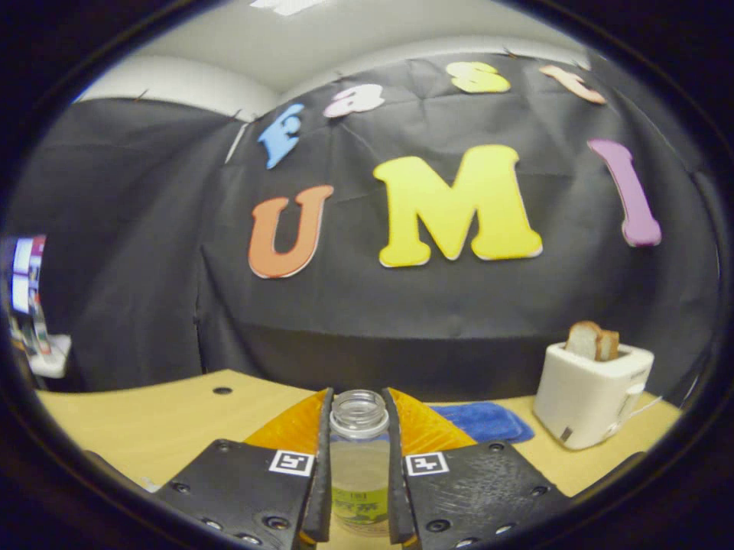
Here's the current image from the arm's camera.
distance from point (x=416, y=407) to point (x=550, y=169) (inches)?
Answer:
23.5
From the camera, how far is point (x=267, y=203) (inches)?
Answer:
31.4
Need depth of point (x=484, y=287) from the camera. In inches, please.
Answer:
18.1
